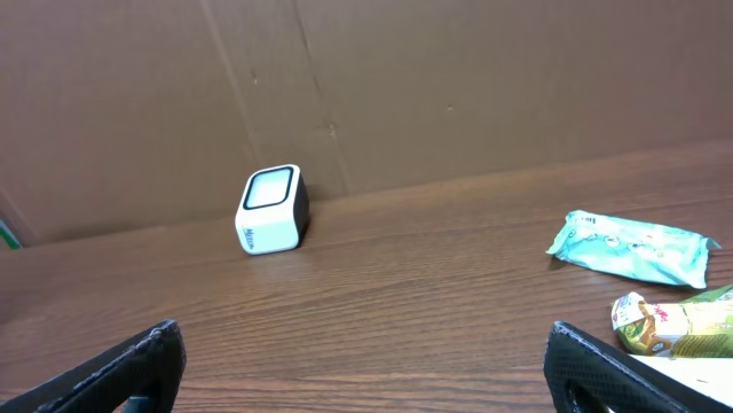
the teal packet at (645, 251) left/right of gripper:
Right.
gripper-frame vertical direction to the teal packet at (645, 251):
Down.
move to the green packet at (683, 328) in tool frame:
0.204 metres to the right, 0.099 metres down, 0.111 metres forward.
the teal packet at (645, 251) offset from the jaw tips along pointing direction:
0.203 metres.
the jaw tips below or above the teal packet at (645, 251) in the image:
Below.
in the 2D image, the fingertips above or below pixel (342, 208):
Below.
